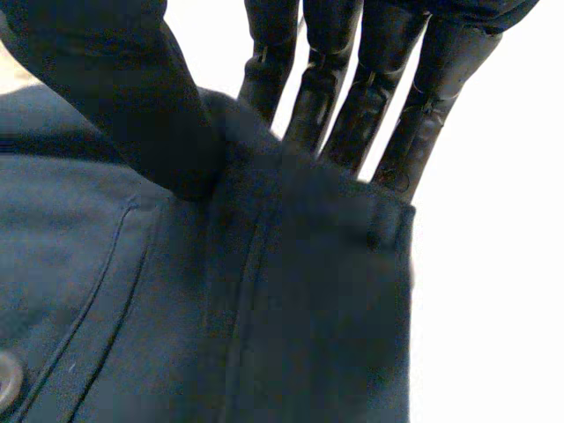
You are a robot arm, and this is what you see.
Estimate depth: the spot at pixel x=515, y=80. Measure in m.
roughly 0.471 meters
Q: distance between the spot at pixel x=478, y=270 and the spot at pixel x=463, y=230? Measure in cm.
roughly 6.0 centimeters
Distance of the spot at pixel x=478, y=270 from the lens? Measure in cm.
roughly 48.8 centimeters
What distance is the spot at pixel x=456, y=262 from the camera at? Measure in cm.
roughly 51.1 centimeters
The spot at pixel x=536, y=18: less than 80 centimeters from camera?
yes
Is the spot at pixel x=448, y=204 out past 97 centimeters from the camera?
no
